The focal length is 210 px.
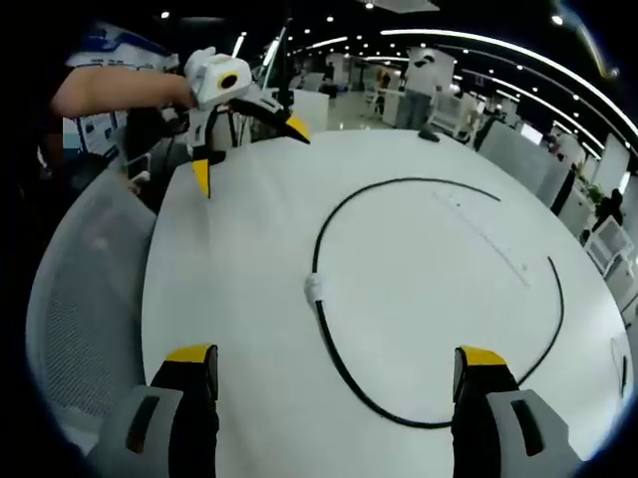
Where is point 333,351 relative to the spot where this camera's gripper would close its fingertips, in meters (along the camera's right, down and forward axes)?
(0.002, 0.040, 0.064)

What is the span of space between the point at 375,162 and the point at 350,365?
465 mm

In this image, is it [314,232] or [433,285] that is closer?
[433,285]

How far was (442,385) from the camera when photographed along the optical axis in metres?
0.16

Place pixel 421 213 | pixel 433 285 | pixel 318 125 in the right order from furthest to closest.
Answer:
pixel 318 125
pixel 421 213
pixel 433 285

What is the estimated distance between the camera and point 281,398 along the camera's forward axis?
0.512 ft

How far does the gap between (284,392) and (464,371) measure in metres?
0.16

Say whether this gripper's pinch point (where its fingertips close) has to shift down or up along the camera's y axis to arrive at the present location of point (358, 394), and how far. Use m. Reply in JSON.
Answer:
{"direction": "down", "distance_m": 0.076}

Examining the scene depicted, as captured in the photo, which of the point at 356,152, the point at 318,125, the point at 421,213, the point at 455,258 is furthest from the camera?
the point at 318,125

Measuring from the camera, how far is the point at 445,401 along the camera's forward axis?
0.15 meters

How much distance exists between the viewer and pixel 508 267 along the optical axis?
0.27 meters

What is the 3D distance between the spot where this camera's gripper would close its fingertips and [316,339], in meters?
0.08

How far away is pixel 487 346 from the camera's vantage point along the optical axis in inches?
7.29

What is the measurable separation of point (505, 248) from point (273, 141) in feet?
2.23

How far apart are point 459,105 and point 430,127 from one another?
2.021ft

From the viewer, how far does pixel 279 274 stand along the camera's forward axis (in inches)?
10.06

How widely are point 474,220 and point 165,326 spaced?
0.55 m

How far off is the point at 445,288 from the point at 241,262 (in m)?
0.27

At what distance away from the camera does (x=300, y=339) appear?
20.1 cm

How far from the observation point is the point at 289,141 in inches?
23.07

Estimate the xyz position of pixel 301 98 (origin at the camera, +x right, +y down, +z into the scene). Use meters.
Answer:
(-0.248, -1.420, 1.632)

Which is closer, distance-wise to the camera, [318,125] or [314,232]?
[314,232]

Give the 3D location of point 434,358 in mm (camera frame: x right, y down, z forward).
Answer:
(114, 120, 183)

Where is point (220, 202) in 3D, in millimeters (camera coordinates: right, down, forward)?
(-202, -85, 358)

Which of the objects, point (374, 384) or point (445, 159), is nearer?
point (374, 384)

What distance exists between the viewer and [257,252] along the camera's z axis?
0.914 ft

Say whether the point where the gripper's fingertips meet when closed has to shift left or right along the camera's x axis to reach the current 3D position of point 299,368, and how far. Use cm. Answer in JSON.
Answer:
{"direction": "left", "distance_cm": 3.1}
